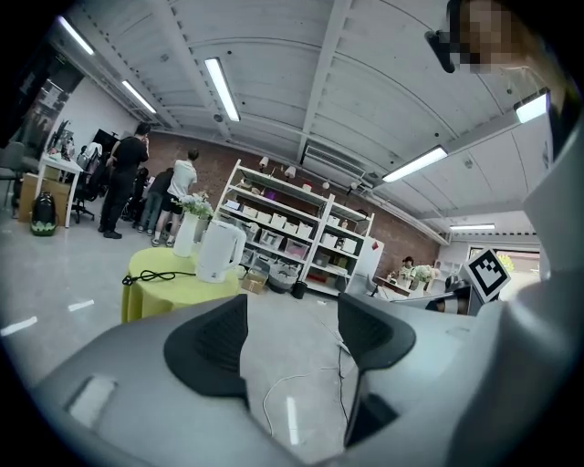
the camera and the spot at (219, 119) more than 3.9 metres apart? (Y/N)
N
How much distance lies between the spot at (369, 144) and the kettle at (219, 252), point to point? [meters] Round it.
approximately 2.6 metres
7 metres: is the spot at (334, 191) farther than that from the camera? (Y/N)
N
